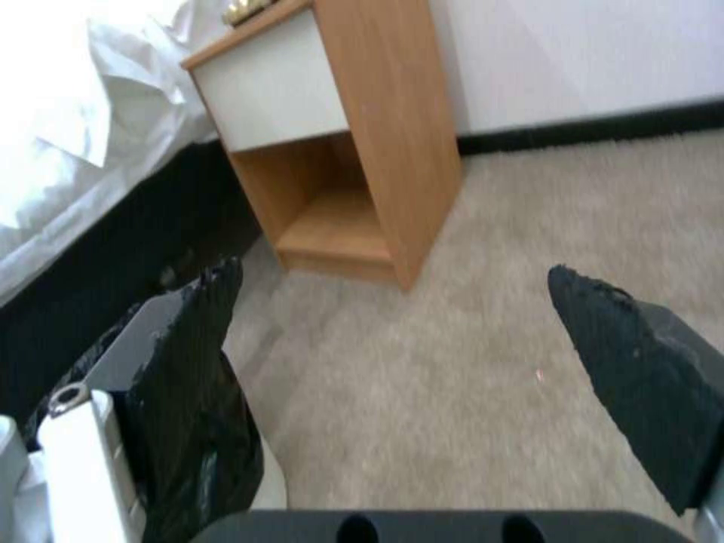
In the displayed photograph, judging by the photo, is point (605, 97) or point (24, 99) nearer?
point (24, 99)

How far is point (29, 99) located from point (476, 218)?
82.9 cm

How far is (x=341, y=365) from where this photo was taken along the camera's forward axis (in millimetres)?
711

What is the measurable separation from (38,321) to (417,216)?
0.741m

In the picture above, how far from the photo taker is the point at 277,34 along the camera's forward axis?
0.581 meters

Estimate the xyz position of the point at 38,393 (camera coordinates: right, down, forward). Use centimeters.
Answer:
(-61.2, 16.9, 68.9)

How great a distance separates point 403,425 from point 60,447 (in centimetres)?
54.9

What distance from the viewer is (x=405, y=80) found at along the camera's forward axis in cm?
71.4

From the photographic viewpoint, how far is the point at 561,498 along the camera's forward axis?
0.431m

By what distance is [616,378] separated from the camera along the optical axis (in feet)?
0.308

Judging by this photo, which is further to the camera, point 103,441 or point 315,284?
point 315,284

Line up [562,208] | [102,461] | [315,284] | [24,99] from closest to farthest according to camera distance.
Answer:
[102,461] < [24,99] < [562,208] < [315,284]

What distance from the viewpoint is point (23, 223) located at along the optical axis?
2.012ft

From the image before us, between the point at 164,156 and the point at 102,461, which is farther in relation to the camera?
the point at 164,156

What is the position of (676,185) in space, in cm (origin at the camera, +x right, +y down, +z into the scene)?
(55.6, -11.8, 64.3)

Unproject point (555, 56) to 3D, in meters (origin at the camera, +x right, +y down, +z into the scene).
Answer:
(0.401, -0.338, 0.753)

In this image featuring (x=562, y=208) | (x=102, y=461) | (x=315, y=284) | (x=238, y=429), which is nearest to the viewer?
(x=102, y=461)

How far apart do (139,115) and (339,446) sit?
580 millimetres

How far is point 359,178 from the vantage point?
101.3 cm

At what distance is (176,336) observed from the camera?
0.295 ft

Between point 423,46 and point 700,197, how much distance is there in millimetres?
530

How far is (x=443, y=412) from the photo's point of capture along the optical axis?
1.842ft

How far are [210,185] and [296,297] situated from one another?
1.020 ft
